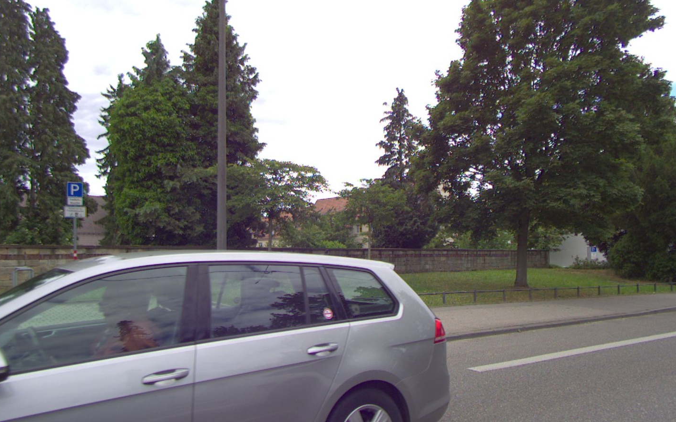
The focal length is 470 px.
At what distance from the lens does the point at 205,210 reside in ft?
62.1

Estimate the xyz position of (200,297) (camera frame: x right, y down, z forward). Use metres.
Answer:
(-0.74, 0.44, 2.45)

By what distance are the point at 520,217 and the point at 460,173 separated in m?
2.82

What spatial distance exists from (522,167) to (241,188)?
10.4 meters

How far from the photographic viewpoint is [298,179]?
1727cm

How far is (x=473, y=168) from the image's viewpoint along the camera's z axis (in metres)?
20.6

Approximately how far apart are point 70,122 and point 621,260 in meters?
36.3

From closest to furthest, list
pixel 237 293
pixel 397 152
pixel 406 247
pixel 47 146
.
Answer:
pixel 237 293, pixel 406 247, pixel 397 152, pixel 47 146

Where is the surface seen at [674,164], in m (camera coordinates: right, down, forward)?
(15.25, -1.99, 23.10)

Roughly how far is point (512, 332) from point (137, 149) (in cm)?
1391

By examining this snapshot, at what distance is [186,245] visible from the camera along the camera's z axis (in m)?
17.3

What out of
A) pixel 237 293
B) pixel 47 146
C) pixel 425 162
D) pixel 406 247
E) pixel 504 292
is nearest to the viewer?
pixel 237 293

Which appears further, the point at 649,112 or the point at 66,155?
the point at 66,155

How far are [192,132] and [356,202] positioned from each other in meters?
7.00

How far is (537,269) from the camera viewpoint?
27.0 metres

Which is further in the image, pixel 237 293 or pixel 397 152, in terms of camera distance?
pixel 397 152

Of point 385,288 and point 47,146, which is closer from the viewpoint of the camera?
point 385,288

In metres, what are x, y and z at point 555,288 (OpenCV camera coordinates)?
(7.97, 2.77, 18.00)

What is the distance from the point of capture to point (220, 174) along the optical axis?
48.8 ft

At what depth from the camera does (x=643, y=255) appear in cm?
2538

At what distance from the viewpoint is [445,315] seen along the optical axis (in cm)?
346

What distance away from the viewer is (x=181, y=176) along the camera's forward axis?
54.4 ft

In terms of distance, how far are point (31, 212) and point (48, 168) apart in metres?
4.01
